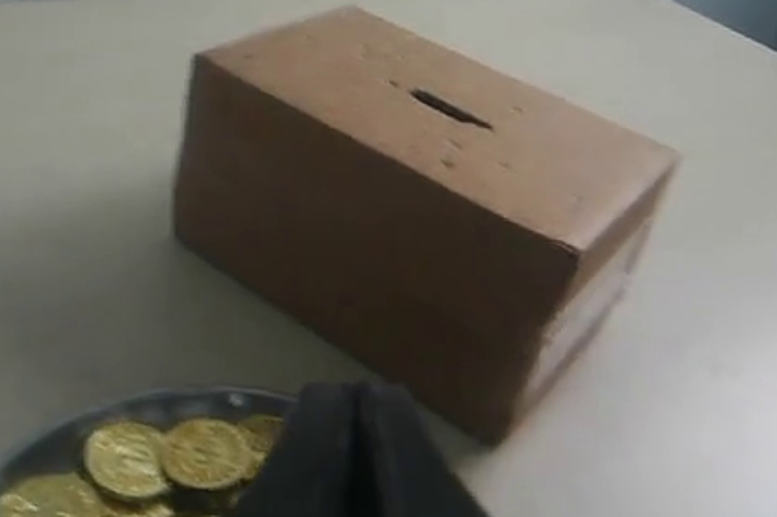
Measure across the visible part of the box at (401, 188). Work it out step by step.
Physical span ≈ 16.6 cm
Opposite edges: (332, 340), (462, 56)
Span in the image = sqrt((462 - 332)^2 + (340 - 56)^2) = 312 px
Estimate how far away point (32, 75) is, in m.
0.599
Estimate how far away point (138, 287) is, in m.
0.443
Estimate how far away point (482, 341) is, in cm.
38.2
